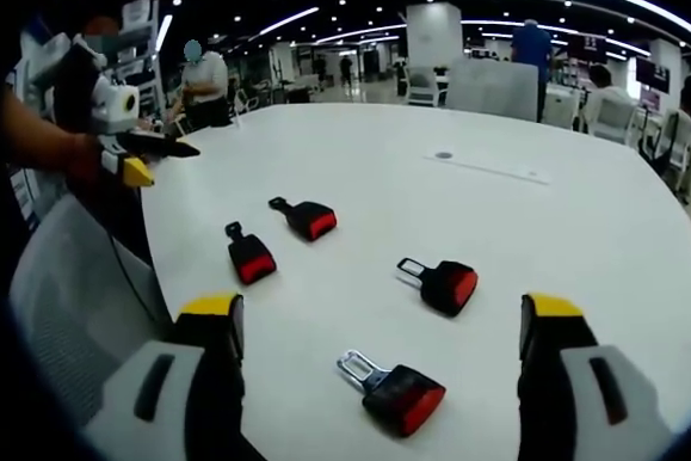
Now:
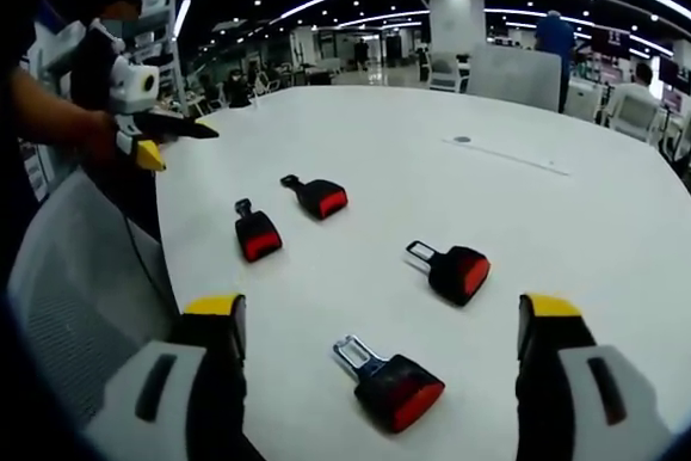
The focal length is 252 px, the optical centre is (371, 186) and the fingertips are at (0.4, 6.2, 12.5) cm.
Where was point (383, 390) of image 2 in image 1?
[389, 399]
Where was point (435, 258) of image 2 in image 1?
[425, 273]
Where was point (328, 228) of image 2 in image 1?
[320, 250]
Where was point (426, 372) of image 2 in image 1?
[427, 378]
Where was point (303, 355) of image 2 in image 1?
[308, 372]
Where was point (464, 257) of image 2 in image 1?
[453, 270]
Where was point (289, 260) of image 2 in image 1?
[284, 283]
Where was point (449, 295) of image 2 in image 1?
[441, 307]
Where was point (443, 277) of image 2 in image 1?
[434, 291]
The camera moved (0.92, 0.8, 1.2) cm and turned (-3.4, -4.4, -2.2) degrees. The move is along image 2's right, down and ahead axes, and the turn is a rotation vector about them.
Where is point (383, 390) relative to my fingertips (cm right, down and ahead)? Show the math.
Match in image 1: (389, 399)
Lens distortion: noticeable, but triangulation still works here
Without the rotation = (389, 399) rotated by (3.4, 4.4, 2.2) degrees = (400, 377)
Shift in x = 400 - 383 = 17 px
Pixels from centre = 400 - 371 = 29 px
Depth = (focal length × move right - pixels from centre × move ahead) / shift = (252 × 0.92 - 29 × 1.2) / 17 = (231.84 - 34.8) / 17 = 197.04 / 17 = 11.6 cm
Right of the camera ≈ 0.7 cm
Down from the camera ≈ 12.4 cm
Offset = (right, down, depth) - fingertips = (0.7, 12.4, 11.6) - (0.4, 6.2, 12.5) = (0.3, 6.2, -0.9) cm
Between the fingers? no
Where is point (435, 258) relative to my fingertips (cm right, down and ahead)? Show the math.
Match in image 1: (425, 273)
Lens distortion: small
Without the rotation = (425, 273) rotated by (3.4, 4.4, 2.2) degrees = (441, 260)
Shift in x = 441 - 435 = 6 px, too small to triangulate
Depth ≈ 23.8 cm
Right of the camera ≈ 6.3 cm
Down from the camera ≈ 7.2 cm
Offset = (right, down, depth) - fingertips = (6.3, 7.2, 23.8) - (0.4, 6.2, 12.5) = (5.9, 1.0, 11.3) cm
Between the fingers? no
